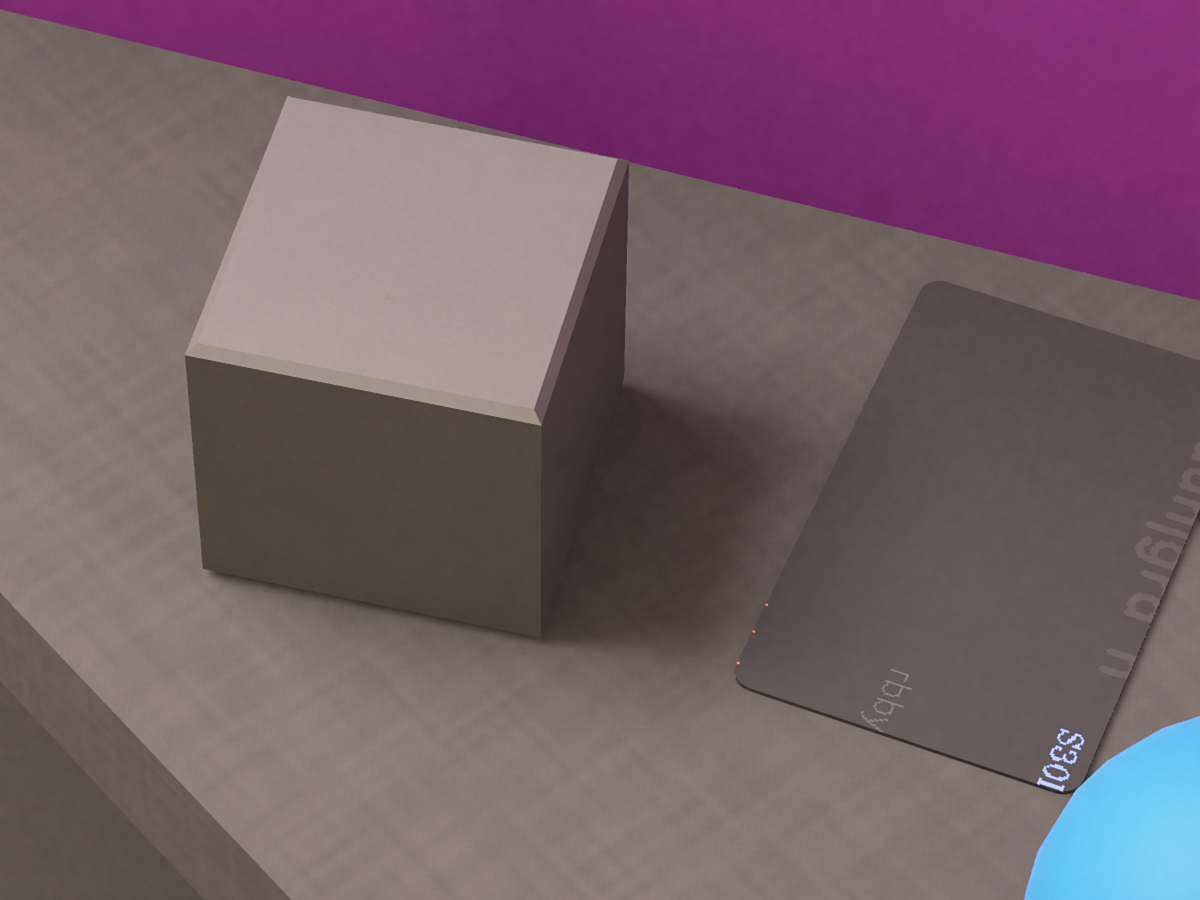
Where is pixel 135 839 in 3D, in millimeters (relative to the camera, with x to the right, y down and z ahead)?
(-168, 141, 1778)

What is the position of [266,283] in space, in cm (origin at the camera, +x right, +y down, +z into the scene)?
(-4.8, -2.4, 70.4)

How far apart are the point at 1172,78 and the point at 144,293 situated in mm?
164

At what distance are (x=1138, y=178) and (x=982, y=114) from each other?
26mm

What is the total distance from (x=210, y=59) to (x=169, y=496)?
0.300 ft

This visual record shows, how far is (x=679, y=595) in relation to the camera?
73.4 cm

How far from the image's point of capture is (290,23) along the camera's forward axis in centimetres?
79.0

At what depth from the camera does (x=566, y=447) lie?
716mm

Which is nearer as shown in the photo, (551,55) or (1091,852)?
(1091,852)

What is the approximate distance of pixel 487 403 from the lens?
69.0cm

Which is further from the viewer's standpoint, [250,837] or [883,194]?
[883,194]

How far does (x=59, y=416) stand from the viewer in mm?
755

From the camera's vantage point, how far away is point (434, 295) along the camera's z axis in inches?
27.66

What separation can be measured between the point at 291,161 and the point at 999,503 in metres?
0.120

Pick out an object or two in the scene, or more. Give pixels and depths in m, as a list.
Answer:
- card (990, 540): 0.741 m

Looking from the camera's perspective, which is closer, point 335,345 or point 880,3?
point 335,345

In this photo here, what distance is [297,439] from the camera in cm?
70.5

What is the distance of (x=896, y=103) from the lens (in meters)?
0.761
